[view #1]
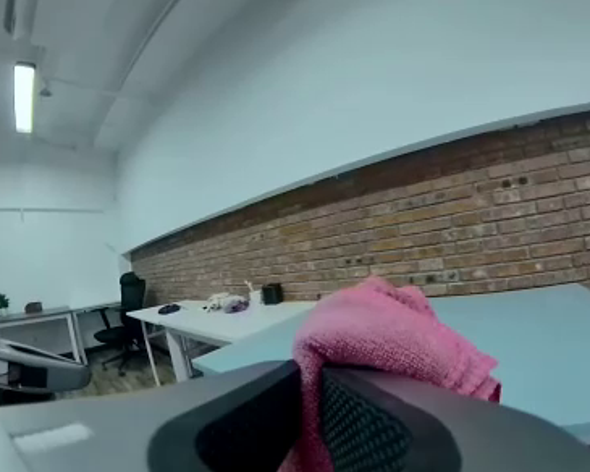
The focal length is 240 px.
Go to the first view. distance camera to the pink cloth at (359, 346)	8.7 centimetres
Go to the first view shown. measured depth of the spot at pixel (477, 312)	60.8 centimetres
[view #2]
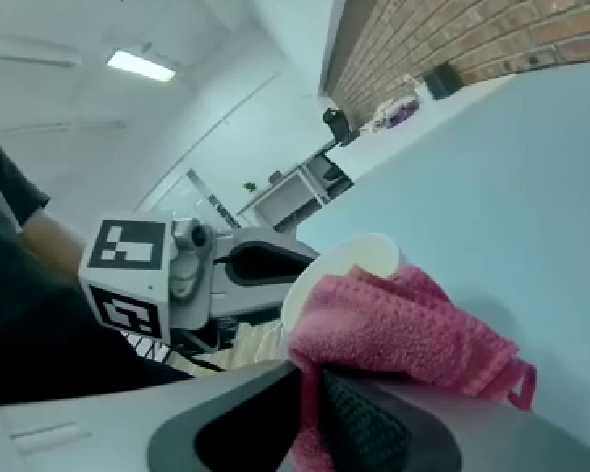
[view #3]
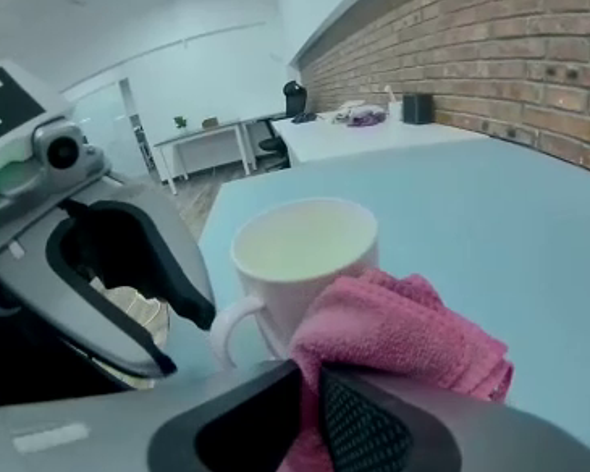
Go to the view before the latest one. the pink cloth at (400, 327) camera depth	8.4 centimetres
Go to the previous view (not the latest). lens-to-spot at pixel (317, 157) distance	356.4 centimetres
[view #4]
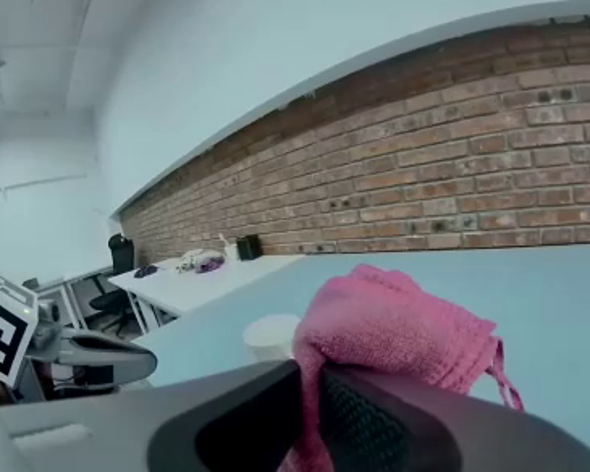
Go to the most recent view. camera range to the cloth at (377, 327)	8.9 centimetres
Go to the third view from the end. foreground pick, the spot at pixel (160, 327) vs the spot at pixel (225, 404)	the spot at pixel (225, 404)
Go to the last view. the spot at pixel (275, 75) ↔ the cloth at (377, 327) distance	96.0 centimetres
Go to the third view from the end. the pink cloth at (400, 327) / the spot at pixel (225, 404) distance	6.6 centimetres
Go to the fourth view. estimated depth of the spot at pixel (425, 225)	71.3 centimetres
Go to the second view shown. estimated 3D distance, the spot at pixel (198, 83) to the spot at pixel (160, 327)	452.3 centimetres
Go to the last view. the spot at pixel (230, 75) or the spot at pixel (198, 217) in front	the spot at pixel (230, 75)
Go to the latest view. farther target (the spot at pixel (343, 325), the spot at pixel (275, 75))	the spot at pixel (275, 75)
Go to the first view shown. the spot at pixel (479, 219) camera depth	79.5 centimetres
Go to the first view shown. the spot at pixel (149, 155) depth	256.1 centimetres
